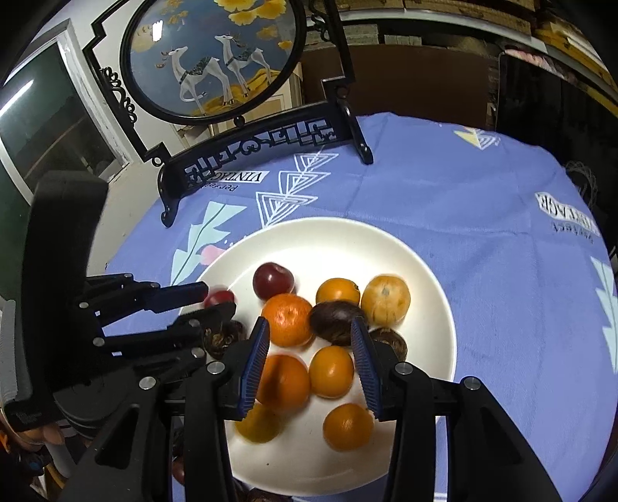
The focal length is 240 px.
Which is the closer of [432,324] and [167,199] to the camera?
[432,324]

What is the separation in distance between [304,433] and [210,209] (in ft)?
1.158

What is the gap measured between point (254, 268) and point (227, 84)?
0.967 ft

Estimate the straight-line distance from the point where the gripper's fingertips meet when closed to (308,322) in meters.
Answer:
0.051

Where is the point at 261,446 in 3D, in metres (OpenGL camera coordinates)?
(-0.041, -0.155, -0.152)

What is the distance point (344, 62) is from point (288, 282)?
34.2cm

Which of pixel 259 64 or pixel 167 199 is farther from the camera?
pixel 167 199

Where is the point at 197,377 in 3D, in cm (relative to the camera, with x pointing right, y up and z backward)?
(-3.8, -3.9, -6.7)

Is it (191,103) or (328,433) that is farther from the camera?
(191,103)

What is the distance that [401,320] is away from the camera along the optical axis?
18.9 centimetres

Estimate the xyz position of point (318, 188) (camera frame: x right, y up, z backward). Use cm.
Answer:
(1.1, 10.8, -33.6)

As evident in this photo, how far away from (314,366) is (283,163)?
35.5 cm

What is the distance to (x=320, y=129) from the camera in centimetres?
37.1

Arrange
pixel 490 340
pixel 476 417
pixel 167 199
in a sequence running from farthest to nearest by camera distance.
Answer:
pixel 167 199 > pixel 490 340 > pixel 476 417

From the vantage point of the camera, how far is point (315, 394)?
0.175m

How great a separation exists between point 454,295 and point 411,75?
0.955 m

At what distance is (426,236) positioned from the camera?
24.4 centimetres

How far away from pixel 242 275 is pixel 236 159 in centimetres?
25.8

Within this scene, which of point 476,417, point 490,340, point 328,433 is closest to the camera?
point 476,417

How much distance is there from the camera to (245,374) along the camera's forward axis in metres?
0.075

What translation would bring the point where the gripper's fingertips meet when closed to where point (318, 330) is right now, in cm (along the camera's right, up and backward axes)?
(0.4, -1.2, -3.6)

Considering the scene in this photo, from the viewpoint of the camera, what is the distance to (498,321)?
16.8 cm

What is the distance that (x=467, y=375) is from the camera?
0.153 meters

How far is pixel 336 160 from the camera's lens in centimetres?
37.4

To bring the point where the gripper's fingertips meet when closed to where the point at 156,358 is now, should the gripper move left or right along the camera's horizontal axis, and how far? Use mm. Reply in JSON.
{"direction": "left", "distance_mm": 75}

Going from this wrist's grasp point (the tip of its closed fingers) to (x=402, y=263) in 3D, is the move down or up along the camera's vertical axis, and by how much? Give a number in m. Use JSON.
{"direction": "up", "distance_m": 0.036}

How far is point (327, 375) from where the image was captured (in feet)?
0.506
